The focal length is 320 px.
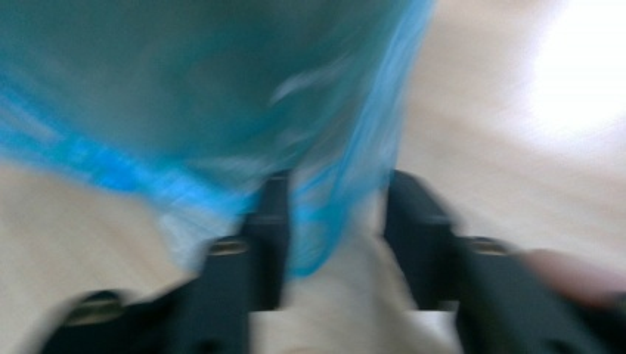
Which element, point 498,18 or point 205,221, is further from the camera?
point 498,18

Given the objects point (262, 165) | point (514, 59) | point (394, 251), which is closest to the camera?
point (394, 251)

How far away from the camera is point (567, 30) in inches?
6.70

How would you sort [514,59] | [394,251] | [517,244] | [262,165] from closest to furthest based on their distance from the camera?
[394,251] < [517,244] < [262,165] < [514,59]

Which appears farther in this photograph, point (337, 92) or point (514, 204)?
point (337, 92)

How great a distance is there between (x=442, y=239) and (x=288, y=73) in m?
0.12

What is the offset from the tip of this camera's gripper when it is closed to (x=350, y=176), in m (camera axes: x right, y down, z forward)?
(0.006, -0.009, 0.011)

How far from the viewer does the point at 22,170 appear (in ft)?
0.56

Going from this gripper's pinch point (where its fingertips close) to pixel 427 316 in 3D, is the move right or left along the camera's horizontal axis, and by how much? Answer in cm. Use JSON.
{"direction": "right", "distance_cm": 3.0}

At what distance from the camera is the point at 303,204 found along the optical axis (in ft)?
0.39

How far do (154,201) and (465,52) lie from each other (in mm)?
172

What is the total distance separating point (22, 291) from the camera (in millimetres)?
132

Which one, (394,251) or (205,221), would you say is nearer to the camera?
(394,251)

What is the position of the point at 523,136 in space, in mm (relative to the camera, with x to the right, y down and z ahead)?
(92, -18, 138)

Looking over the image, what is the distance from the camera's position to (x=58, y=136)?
0.17 m

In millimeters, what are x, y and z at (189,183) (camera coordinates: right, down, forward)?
(-52, 3, 138)

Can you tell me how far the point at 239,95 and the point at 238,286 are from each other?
13.0 centimetres

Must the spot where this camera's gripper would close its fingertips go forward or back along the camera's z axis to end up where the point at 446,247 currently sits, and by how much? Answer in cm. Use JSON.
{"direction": "back", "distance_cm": 3.9}

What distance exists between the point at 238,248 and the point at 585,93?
0.17m

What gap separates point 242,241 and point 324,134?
0.08 meters

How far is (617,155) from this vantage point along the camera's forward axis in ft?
0.42

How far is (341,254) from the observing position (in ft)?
0.36

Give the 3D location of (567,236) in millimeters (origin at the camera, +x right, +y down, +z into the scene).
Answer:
(92, 21, 114)

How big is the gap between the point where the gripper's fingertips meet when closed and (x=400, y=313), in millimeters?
44

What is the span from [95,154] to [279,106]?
0.10m

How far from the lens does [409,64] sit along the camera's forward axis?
0.559 ft

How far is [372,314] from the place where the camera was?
0.11m
